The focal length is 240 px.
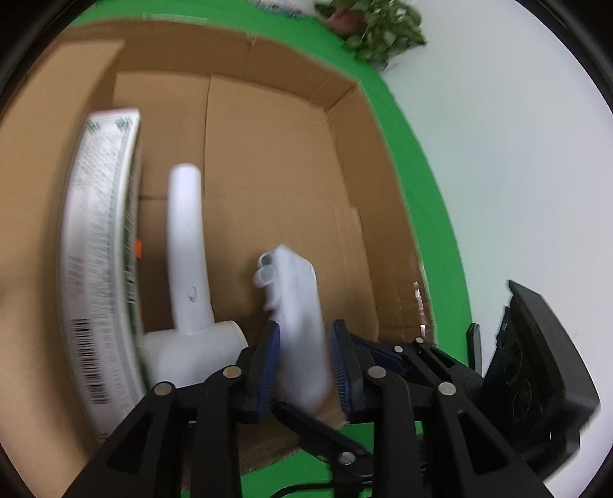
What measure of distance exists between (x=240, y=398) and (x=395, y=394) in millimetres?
52

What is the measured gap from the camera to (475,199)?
1.575ft

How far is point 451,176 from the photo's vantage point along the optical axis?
52.7 centimetres

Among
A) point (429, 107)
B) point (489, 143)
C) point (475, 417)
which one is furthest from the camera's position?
point (429, 107)

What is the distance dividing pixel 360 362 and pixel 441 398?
0.036 m

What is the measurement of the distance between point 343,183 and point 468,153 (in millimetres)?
473

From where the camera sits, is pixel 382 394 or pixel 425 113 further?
pixel 425 113

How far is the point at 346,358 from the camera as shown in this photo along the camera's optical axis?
0.089m

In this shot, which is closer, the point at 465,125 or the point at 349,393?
the point at 349,393

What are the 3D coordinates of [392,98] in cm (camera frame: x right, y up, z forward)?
(29.6, 57.8, 62.7)

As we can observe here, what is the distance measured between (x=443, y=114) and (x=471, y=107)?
0.311 feet

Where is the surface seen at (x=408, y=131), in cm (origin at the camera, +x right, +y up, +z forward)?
(31.8, 41.7, 60.1)

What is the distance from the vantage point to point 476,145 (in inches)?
17.43

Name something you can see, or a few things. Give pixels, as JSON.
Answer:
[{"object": "hair dryer", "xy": [188, 245]}]

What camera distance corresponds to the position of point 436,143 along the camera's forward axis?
543mm

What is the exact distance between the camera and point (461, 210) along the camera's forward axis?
0.517m

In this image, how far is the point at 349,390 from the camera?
0.237 ft

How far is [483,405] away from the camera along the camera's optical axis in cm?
8.4
